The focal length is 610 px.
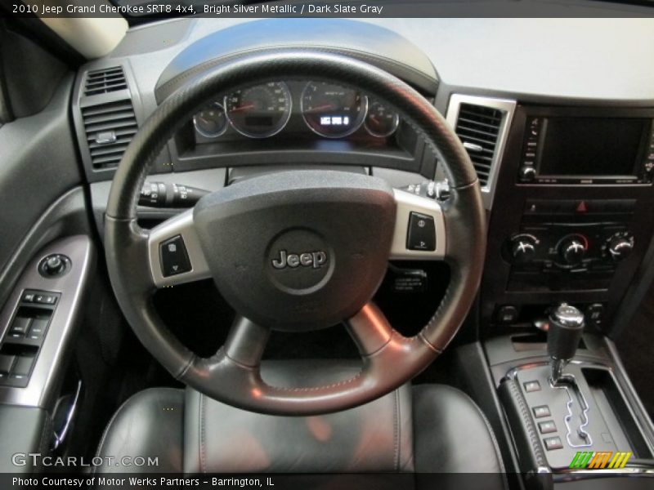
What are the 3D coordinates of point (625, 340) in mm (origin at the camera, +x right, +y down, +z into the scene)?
(937, 299, 1910)

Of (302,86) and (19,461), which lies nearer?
(19,461)

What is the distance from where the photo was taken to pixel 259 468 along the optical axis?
44.9 inches

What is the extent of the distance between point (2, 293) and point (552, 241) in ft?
3.82

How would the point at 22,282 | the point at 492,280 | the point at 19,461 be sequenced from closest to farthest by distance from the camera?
the point at 19,461
the point at 22,282
the point at 492,280

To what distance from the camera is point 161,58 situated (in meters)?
1.38

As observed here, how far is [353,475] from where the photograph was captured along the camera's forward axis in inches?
44.9

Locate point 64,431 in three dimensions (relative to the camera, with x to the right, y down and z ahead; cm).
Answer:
(-52, 37, 121)

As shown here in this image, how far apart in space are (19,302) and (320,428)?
25.0 inches

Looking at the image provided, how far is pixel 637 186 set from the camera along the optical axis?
52.4 inches

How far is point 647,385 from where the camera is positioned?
74.3 inches

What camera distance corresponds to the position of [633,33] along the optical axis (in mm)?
1430

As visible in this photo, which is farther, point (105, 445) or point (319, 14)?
point (319, 14)

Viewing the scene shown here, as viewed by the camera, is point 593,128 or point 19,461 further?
point 593,128

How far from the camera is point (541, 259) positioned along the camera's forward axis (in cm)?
142

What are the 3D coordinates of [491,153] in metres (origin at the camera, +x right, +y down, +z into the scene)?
(0.35, -0.19, 1.28)

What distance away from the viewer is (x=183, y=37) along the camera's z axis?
1.44 metres

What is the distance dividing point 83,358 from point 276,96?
709 millimetres

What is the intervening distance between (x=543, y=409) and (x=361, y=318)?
0.55 m

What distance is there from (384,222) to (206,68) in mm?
578

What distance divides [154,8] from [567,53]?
39.1 inches

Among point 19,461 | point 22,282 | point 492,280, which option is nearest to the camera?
point 19,461

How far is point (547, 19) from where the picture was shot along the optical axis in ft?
4.84
